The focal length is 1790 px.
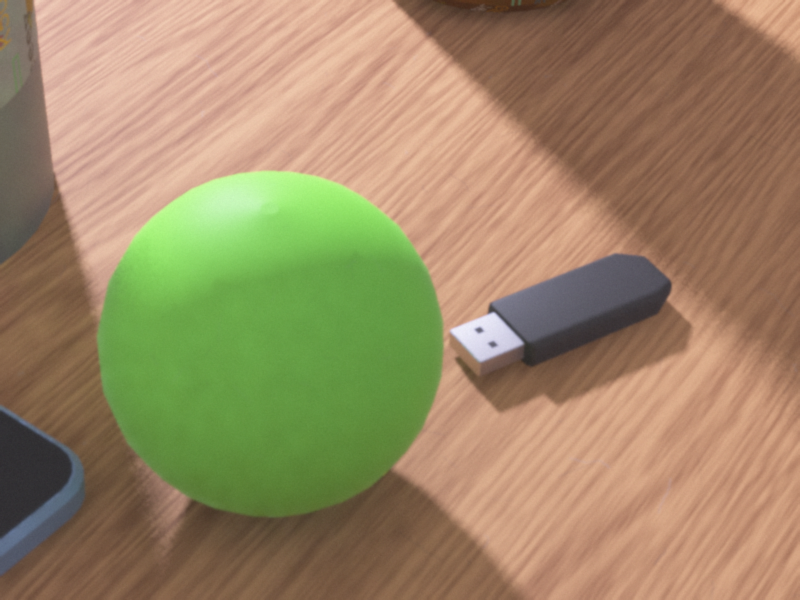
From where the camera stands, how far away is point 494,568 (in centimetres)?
35.0

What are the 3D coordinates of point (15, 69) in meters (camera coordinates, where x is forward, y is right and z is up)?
(0.392, -0.084, 0.050)

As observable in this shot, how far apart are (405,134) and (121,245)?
8.2 cm

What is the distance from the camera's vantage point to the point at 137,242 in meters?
0.335

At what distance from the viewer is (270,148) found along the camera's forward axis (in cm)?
45.0

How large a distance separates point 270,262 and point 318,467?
0.126 ft

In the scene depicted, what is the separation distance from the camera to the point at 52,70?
47.2 cm

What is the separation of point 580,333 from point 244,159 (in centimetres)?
10.4

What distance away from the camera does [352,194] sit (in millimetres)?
340

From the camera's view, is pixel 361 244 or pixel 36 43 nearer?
pixel 361 244

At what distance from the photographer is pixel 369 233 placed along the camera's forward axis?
329 millimetres

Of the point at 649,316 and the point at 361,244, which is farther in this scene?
the point at 649,316

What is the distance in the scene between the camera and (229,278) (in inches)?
12.44

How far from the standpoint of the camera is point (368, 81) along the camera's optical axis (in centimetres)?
47.4

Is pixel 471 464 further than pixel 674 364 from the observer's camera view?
No

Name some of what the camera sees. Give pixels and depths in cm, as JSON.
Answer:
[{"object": "ball", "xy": [271, 344], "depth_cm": 31.3}]

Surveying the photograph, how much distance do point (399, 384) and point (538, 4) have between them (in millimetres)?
200

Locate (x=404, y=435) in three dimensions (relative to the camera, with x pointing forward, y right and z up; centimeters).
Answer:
(33.4, 0.1, -2.5)
